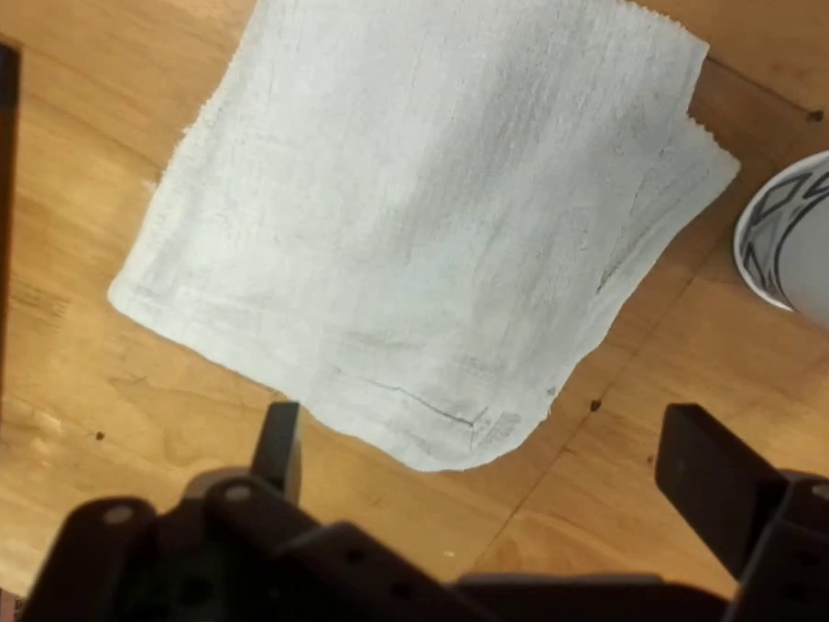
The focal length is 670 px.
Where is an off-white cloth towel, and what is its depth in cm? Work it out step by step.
Position in the image: (444, 170)
Edges: (225, 74), (629, 294)
Size in the image = sqrt((629 - 225)^2 + (294 - 74)^2) = 460 px
Real size: about 20.5 cm
Distance from the camera = focal length * real size / size in the image = 670 * 20.5 / 460 = 29.9 cm
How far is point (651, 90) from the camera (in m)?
0.267
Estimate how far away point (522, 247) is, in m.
0.309
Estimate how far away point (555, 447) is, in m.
0.352
